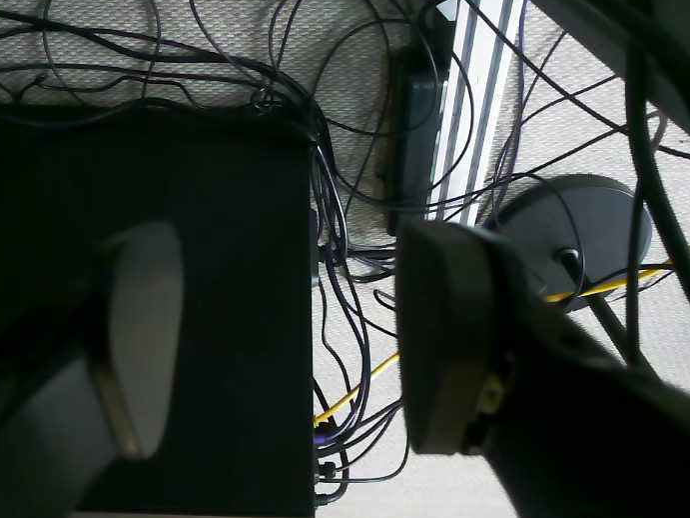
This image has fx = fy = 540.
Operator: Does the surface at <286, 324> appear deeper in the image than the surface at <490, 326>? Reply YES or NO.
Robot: YES
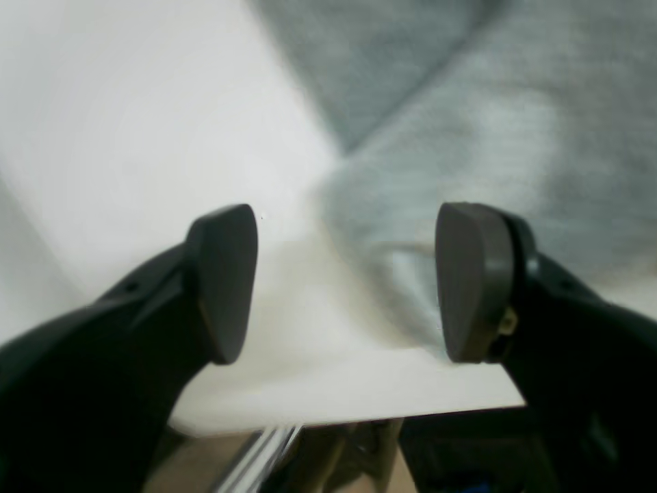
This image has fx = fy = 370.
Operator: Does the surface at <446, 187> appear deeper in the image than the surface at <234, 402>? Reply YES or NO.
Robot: NO
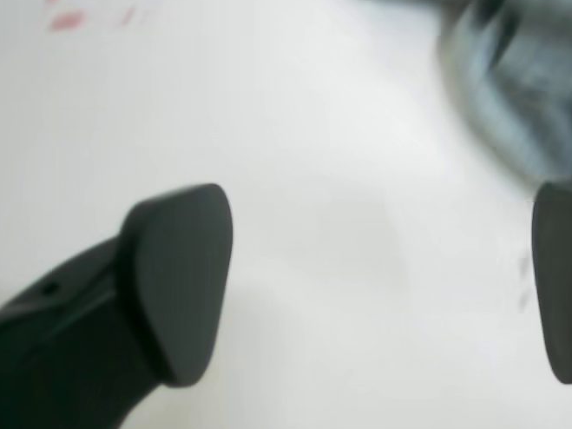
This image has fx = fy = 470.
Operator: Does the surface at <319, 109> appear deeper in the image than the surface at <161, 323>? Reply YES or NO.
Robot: YES
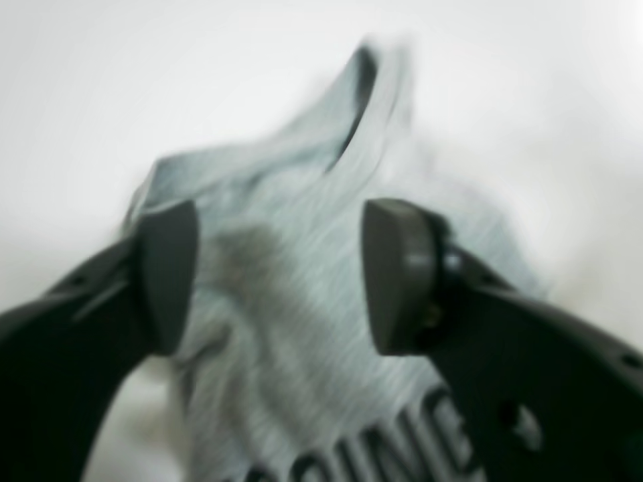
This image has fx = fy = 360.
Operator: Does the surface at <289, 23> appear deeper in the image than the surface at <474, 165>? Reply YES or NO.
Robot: YES
